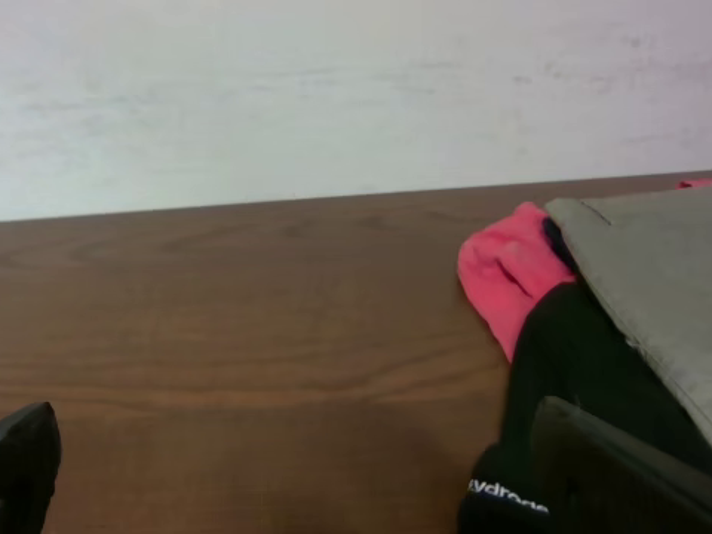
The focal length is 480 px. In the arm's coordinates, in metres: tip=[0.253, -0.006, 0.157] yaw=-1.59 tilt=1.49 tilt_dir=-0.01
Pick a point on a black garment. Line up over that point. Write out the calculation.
Black garment: at (577, 364)
Spot straight below the gripper: below the image
Error right in the image ≈ 0.171 m
Error up in the image ≈ 0.176 m
Image right, in the arm's axes = (cos(yaw), sin(yaw)) = (cos(-1.59), sin(-1.59)) = (-0.019, -1.000)
Image up, in the arm's axes = (-sin(yaw), cos(yaw)) = (1.000, -0.019)
Move = error right × image right + error up × image up = 0.171 × (-0.019, -1.000) + 0.176 × (1.000, -0.019) = (0.173, -0.174) m
New position = tip + move = (0.253, -0.006) + (0.173, -0.174) = (0.426, -0.180) m
Length of the move = √(0.173² + (-0.174)²) = 0.245 m
Already lined up (within 0.02 m)? 0.245 ≥ 0.02, so no
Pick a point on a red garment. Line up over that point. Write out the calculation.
Red garment: at (511, 269)
Spot straight below the gripper: below the image
Error right in the image ≈ 0.177 m
Error up in the image ≈ 0.304 m
Image right, in the arm's axes = (cos(yaw), sin(yaw)) = (cos(-1.59), sin(-1.59)) = (-0.019, -1.000)
Image up, in the arm's axes = (-sin(yaw), cos(yaw)) = (1.000, -0.019)
Move = error right × image right + error up × image up = 0.177 × (-0.019, -1.000) + 0.304 × (1.000, -0.019) = (0.301, -0.183) m
New position = tip + move = (0.253, -0.006) + (0.301, -0.183) = (0.554, -0.189) m
Length of the move = √(0.301² + (-0.183)²) = 0.352 m
Already lined up (within 0.02 m)? 0.352 ≥ 0.02, so no
